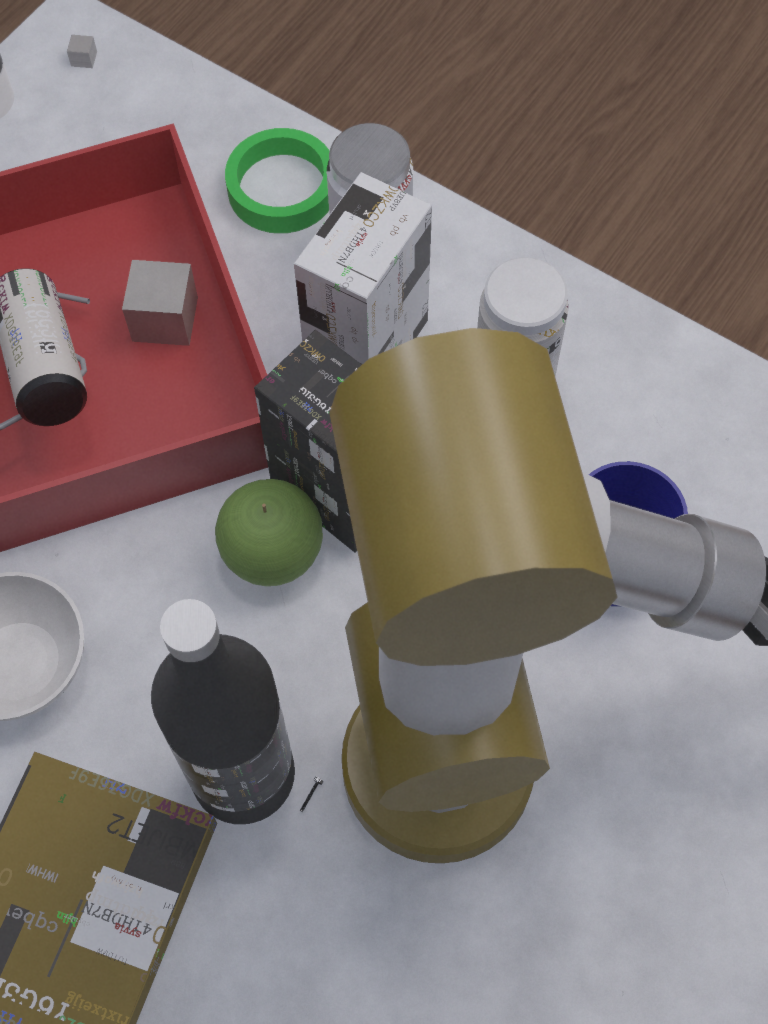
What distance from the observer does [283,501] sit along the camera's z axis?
104.2cm

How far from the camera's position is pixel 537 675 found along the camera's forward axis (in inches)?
41.72

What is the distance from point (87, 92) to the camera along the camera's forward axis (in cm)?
130.5

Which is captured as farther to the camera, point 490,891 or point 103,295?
point 103,295

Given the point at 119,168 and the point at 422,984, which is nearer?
the point at 422,984

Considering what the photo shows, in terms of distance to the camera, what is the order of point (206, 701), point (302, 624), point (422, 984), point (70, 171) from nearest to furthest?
point (206, 701) → point (422, 984) → point (302, 624) → point (70, 171)

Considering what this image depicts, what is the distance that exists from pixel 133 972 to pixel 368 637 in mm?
294

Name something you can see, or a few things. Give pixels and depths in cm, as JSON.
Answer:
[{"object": "bottle", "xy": [221, 717], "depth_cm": 82.6}, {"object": "box", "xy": [367, 270], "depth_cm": 102.7}]

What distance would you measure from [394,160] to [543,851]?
21.30 inches

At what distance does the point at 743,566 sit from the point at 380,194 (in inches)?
16.16

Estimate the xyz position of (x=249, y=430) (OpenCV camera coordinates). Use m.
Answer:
(-0.102, -0.062, 1.074)

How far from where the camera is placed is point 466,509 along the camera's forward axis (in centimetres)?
56.9

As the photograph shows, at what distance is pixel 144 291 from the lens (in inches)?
45.21

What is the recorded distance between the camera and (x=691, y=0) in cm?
231.2

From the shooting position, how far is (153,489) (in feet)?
3.619

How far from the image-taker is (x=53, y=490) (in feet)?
3.451

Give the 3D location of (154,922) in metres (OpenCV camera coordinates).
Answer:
(-0.156, 0.279, 0.961)

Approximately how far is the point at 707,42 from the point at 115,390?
4.874 feet
